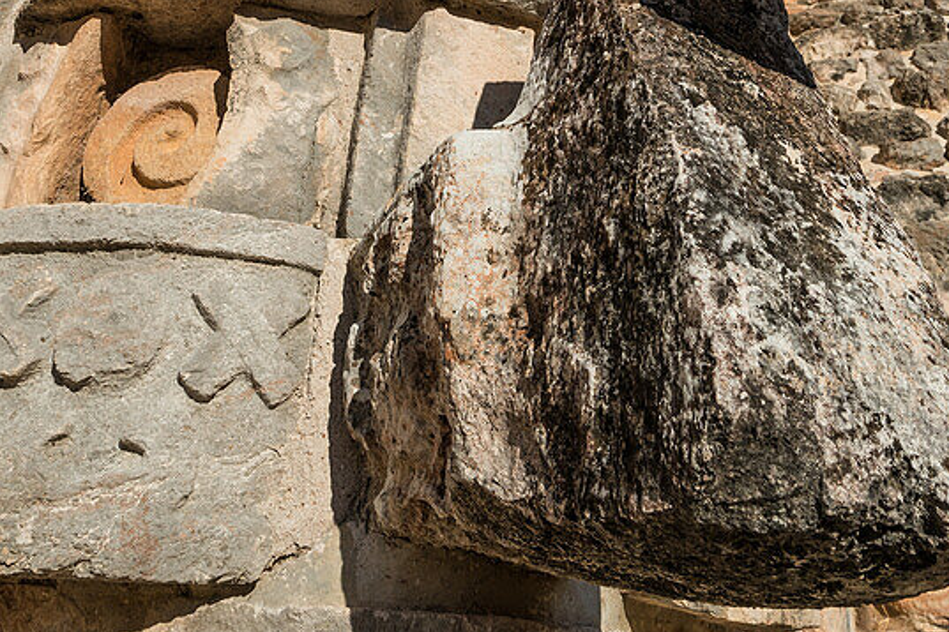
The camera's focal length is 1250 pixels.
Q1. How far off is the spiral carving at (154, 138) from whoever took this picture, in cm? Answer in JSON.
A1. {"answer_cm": 122}

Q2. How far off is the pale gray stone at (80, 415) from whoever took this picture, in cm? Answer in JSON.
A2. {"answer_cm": 90}

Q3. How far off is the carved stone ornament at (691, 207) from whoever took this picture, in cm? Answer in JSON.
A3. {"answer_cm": 69}

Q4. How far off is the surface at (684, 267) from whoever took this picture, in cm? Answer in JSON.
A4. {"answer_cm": 67}

